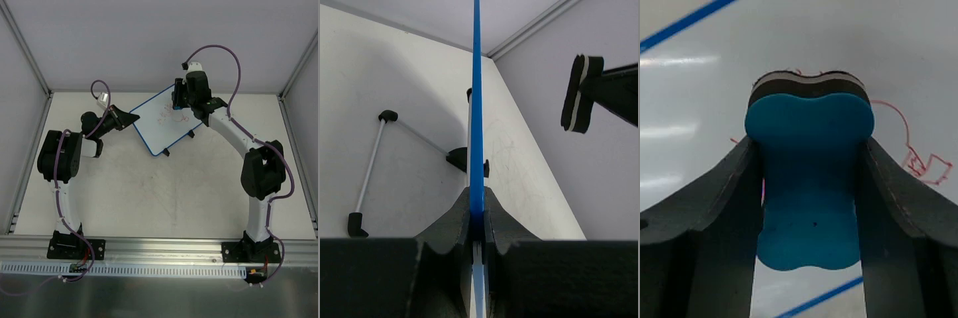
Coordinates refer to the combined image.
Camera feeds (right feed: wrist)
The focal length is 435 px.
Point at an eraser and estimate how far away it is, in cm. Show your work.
Location: (807, 189)
Edge pixels: (809, 77), (809, 266)
Size in the image = 266 - 77 = 189 px
True size ≈ 6.6 cm
Distance = focal length · true size / size in the image = 435 · 6.6 / 189 = 15.2 cm
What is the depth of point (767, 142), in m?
0.136
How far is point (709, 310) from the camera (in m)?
0.067
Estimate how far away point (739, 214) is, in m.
0.095
